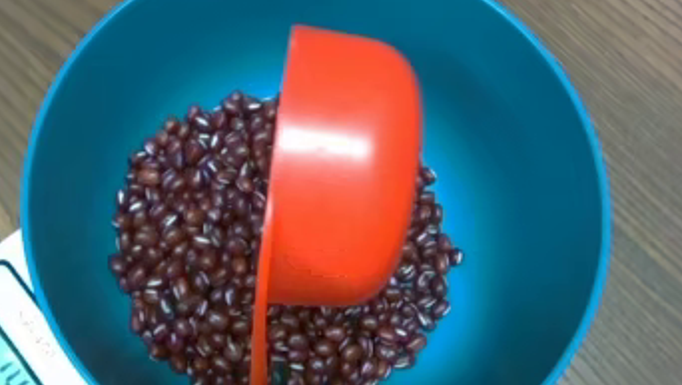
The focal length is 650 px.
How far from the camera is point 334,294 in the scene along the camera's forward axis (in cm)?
14.3

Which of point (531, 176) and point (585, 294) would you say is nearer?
point (585, 294)

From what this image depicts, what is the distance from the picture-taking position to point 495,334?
0.703ft

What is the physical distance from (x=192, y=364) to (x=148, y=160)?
7.6cm

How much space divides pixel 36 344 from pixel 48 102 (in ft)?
0.340

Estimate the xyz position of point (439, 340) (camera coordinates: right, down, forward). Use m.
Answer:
(0.034, 0.052, 0.232)

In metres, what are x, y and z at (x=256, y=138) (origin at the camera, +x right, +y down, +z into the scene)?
(-0.032, -0.020, 0.244)

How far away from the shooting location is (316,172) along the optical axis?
13.0cm

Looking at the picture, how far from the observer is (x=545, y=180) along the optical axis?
21.6cm

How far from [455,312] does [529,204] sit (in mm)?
46

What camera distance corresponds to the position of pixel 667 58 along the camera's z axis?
0.351 metres

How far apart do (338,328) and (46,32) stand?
0.697 ft

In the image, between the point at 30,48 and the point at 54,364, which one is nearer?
the point at 54,364

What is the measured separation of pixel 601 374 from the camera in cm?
28.3

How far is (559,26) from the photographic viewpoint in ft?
1.151

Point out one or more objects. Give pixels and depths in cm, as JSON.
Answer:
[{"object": "bowl", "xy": [521, 118], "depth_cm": 22.2}, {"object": "beans", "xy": [184, 238], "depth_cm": 21.9}, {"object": "orange-red scoop", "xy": [332, 168], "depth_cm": 13.0}]

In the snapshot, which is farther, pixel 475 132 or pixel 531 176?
pixel 475 132

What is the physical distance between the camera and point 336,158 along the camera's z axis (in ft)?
0.428
